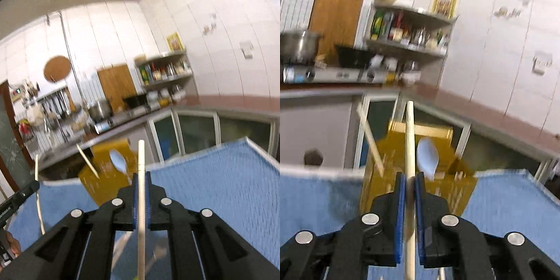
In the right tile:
As the crow flies, the spot at (498, 93) to the yellow slotted utensil basket at pixel (461, 186) is 152.0 centimeters.
The pale wooden chopstick at pixel (409, 142) is at a depth of 14.5 centimeters.
The segment joining the pale wooden chopstick at pixel (409, 142) and the spot at (392, 145) has a length of 17.7 centimeters.
Between the yellow slotted utensil basket at pixel (461, 186) and the spot at (513, 92), the one that comes first in depth is the yellow slotted utensil basket at pixel (461, 186).
